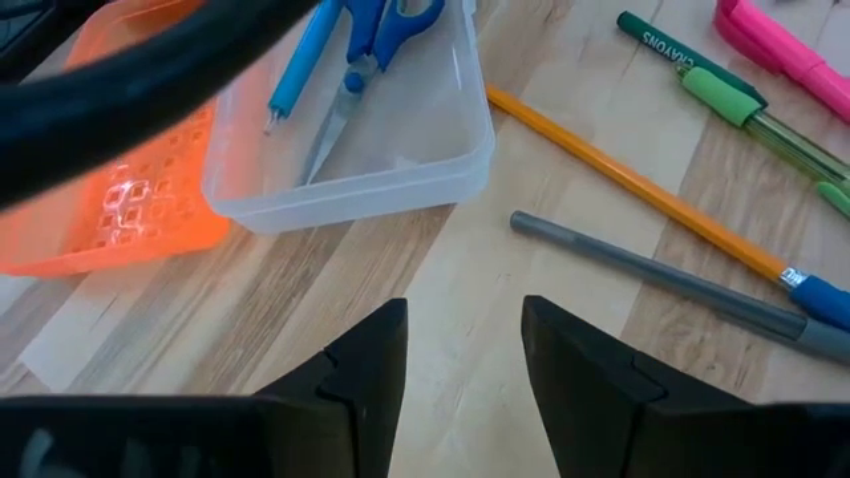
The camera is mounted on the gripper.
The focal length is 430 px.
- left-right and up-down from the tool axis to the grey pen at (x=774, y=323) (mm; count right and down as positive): (111, 22)
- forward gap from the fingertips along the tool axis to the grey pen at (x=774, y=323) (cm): 3.4
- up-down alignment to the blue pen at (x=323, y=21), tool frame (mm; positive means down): -93
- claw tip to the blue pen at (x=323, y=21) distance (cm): 22.8
